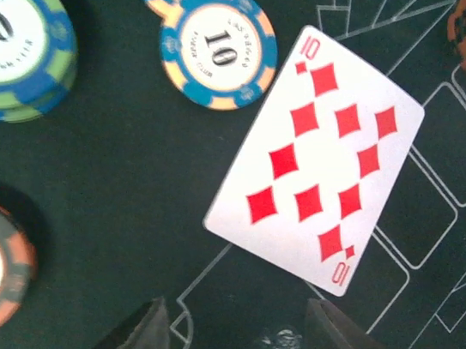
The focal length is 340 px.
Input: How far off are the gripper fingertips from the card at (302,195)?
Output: The fingertips are 5.1 cm from the card at (302,195).
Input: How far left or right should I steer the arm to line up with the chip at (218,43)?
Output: 0.7 cm left or so.
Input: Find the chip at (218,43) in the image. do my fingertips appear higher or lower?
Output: In the image, the fingertips appear lower than the chip at (218,43).
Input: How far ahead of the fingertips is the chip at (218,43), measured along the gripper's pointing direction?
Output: Around 5.1 cm forward.
